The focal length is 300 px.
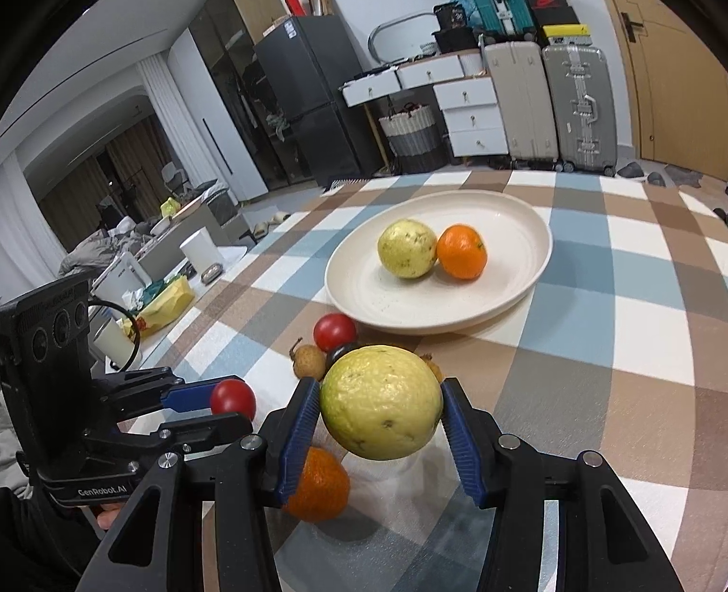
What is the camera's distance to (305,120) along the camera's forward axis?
2.19m

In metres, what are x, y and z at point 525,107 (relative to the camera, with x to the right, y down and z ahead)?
(1.021, -1.258, 1.410)

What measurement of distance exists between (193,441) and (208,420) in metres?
0.02

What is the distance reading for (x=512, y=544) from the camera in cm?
3.6

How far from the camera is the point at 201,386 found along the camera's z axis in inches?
7.01

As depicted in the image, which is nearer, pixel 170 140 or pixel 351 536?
pixel 351 536

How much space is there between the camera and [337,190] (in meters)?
0.51

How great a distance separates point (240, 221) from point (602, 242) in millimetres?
1848

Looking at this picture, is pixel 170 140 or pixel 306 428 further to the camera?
pixel 170 140

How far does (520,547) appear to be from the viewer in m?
0.03

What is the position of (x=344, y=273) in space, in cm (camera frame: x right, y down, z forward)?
(-1.6, -1.9, 24.9)

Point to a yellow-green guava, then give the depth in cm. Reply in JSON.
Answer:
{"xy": [381, 402], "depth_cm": 8.6}

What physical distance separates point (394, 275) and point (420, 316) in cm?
5.5

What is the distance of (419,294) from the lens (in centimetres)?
21.2

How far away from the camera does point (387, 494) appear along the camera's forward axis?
0.12 m

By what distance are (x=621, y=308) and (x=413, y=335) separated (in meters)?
0.14

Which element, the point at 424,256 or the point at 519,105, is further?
the point at 519,105

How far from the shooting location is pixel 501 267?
200 mm
